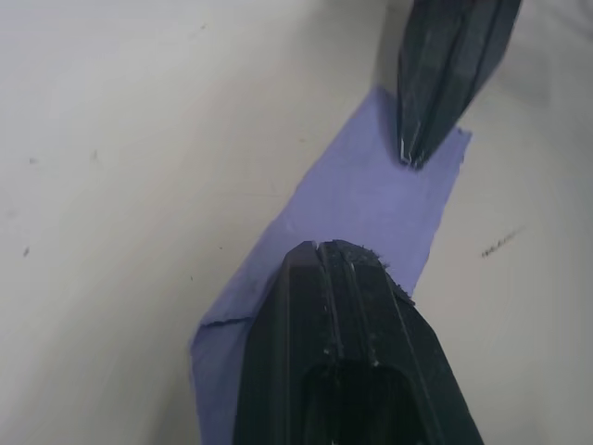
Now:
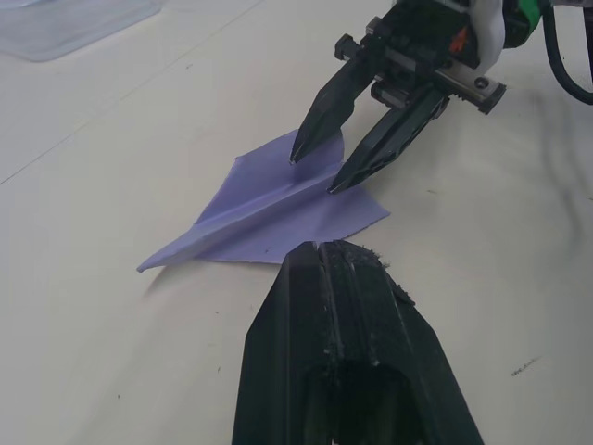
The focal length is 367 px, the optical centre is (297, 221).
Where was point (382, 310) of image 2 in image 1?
on the gripper
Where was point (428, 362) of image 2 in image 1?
on the gripper
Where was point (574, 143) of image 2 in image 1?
out of view
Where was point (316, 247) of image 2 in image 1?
on the gripper
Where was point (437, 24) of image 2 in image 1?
out of view
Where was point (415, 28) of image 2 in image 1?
out of view
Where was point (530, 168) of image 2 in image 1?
out of view
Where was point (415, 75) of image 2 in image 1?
moved
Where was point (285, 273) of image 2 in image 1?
on the gripper
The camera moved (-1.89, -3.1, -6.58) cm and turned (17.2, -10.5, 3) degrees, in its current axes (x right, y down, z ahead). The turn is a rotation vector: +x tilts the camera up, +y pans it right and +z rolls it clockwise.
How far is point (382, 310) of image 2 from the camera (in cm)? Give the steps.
Match in image 1: it moves with the camera, so can't triangulate
Depth by eye ≈ 6.4 cm
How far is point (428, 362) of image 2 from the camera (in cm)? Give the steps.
Match in image 1: it moves with the camera, so can't triangulate
Depth by eye ≈ 6.0 cm
